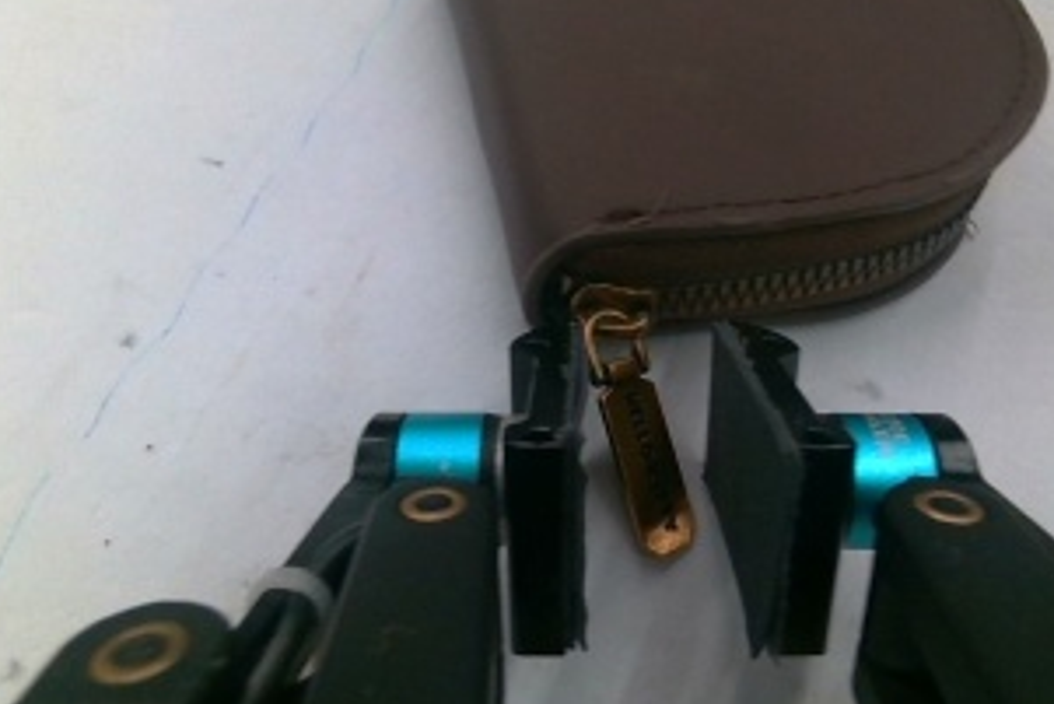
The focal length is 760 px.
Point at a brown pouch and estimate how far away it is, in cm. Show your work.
Location: (754, 117)
Edges: (484, 141), (1017, 141)
Size in pixels = 1017 - 484 = 533 px
Physical size ≈ 7.6 cm
Distance from the camera = focal length * physical size / size in pixels = 760 * 7.6 / 533 = 10.8 cm
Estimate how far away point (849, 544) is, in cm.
7.7
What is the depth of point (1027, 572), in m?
0.062
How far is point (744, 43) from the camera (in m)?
0.111
